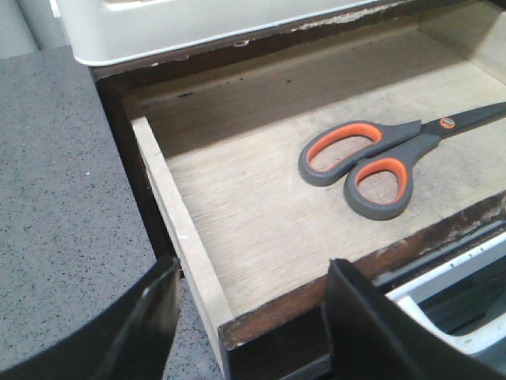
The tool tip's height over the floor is 212 mm.
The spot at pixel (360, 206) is 124 mm above the floor.
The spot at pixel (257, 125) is 124 mm above the floor.
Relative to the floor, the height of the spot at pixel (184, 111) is 129 mm.
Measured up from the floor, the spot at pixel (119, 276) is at 0 mm.
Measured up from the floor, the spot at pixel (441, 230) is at 187 mm.
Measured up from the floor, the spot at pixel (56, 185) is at 0 mm.
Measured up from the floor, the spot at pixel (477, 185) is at 118 mm.
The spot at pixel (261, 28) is 210 mm above the floor.
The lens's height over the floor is 319 mm.
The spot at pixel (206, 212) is 119 mm above the floor.
